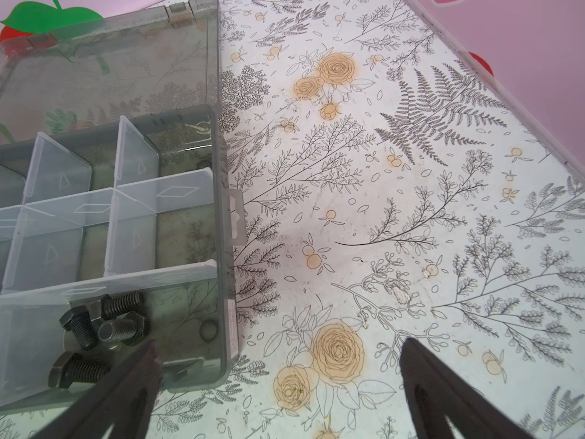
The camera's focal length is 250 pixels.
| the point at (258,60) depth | 11.3 in |
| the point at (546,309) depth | 7.6 in |
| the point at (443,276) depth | 8.0 in |
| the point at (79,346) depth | 7.7 in |
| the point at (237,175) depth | 9.5 in |
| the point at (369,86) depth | 10.5 in |
